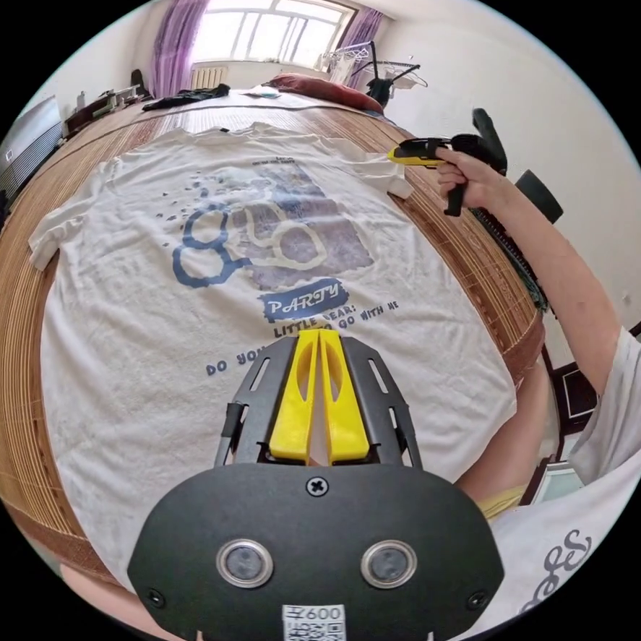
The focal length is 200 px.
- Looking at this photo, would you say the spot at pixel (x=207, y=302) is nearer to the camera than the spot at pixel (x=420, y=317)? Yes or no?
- Yes.
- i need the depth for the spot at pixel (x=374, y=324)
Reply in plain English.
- The spot at pixel (x=374, y=324) appears at a camera distance of 20.4 cm.
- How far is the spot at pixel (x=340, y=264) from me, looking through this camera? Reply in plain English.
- Seen from the camera, the spot at pixel (x=340, y=264) lies at a depth of 22.5 cm.
